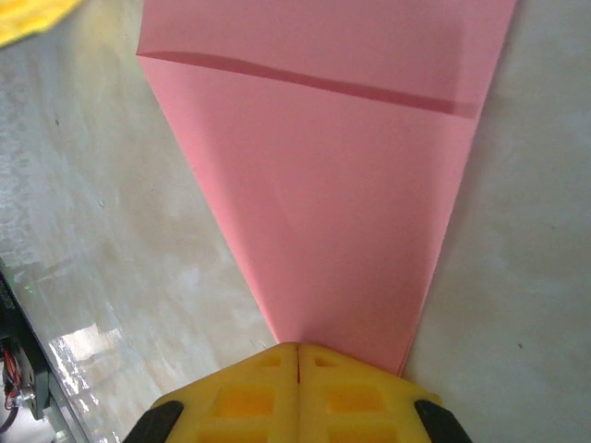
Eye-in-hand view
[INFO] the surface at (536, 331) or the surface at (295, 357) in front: surface at (536, 331)
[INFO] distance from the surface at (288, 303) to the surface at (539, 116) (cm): 6.6
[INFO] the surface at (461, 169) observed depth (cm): 6.1
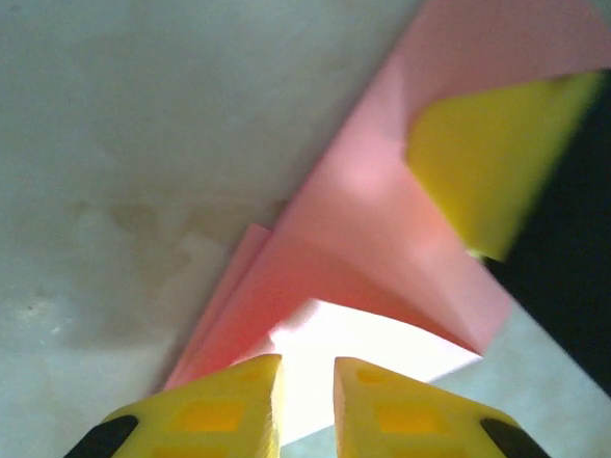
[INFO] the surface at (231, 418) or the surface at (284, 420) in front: surface at (231, 418)
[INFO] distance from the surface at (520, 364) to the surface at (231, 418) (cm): 13.5
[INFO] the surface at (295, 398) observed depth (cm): 12.4
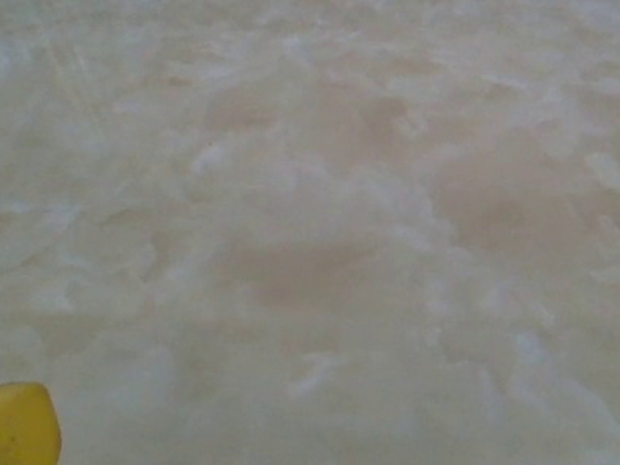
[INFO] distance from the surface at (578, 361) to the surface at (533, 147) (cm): 9.3
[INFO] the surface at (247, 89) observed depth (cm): 27.8
